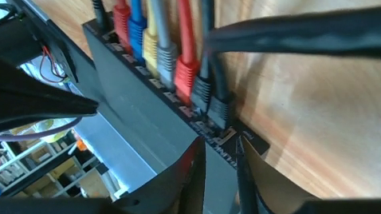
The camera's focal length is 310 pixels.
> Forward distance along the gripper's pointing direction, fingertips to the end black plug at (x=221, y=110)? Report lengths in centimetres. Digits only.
1.8
